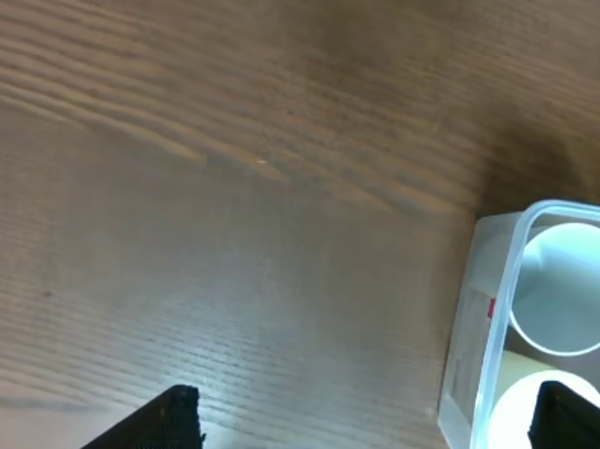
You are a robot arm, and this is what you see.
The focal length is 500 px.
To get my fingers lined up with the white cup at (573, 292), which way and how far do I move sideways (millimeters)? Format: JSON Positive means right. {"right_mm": 144}
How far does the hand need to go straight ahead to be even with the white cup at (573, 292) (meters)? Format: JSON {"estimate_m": 0.206}
